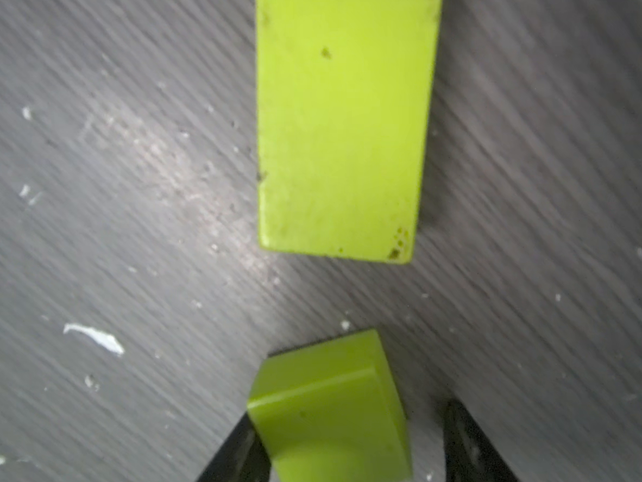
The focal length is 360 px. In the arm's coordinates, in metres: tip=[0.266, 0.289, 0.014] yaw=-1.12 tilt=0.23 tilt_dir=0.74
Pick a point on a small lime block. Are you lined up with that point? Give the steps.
Small lime block: at (331, 421)
Going straight down, the gripper lands at: (367, 417)
Error right in the image ≈ -0.007 m
Error up in the image ≈ 0.011 m
Image right, in the arm's axes = (cos(yaw), sin(yaw)) = (cos(-1.12), sin(-1.12)) = (0.436, -0.900)
Image up, in the arm's axes = (-sin(yaw), cos(yaw)) = (0.900, 0.436)
Move = error right × image right + error up × image up = -0.007 × (0.436, -0.900) + 0.011 × (0.900, 0.436) = (0.007, 0.011) m
Goal = tip + move = (0.266, 0.289) + (0.007, 0.011) = (0.273, 0.300) m
Length of the move = √(0.007² + 0.011²) = 0.013 m
Lined up (within 0.02 m)? 0.013 < 0.02, so yes
